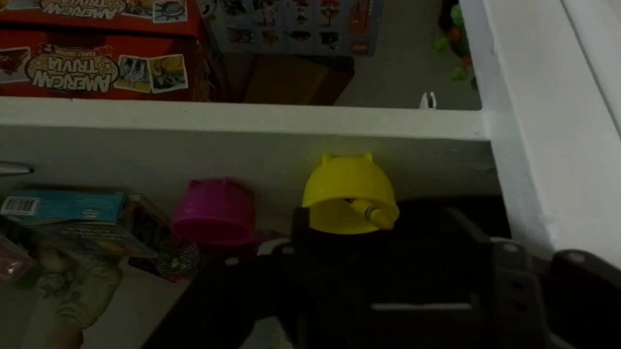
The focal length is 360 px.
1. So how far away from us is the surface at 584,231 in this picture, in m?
0.144
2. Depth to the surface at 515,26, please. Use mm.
198
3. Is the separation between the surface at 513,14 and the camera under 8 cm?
Nope.
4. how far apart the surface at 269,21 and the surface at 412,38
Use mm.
194
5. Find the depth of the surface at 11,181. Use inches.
10.2
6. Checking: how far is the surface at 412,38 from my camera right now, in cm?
46.9
